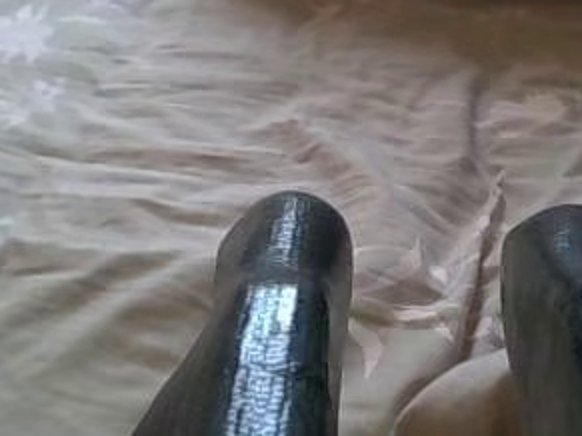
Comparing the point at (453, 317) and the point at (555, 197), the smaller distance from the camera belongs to the point at (453, 317).
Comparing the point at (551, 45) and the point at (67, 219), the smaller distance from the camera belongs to the point at (67, 219).
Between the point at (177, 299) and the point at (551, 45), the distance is thirty-nine centimetres.
